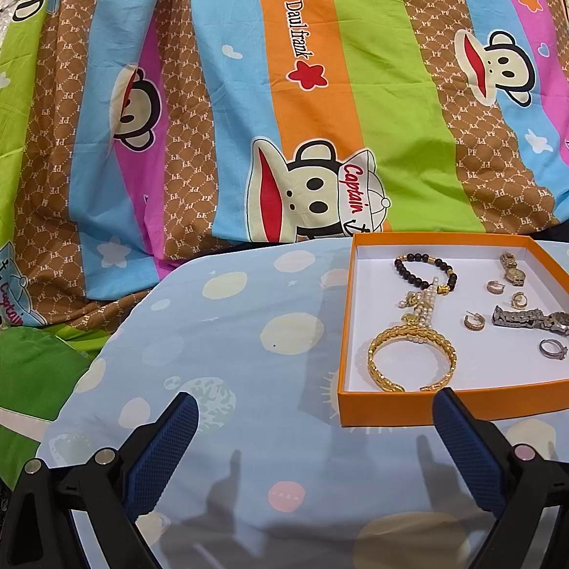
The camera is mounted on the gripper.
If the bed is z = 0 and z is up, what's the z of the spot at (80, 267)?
3.0 centimetres.
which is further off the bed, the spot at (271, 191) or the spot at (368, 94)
The spot at (368, 94).
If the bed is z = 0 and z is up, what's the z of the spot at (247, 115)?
17.4 centimetres.
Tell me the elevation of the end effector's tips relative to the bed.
4.9 centimetres.
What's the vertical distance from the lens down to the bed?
15.2 centimetres.
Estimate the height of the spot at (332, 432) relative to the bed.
0.0 centimetres.
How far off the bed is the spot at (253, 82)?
23.2 centimetres.
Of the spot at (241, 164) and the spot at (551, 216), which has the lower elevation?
The spot at (551, 216).
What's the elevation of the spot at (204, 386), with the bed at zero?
0.0 centimetres.
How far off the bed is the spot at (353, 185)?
4.1 centimetres.
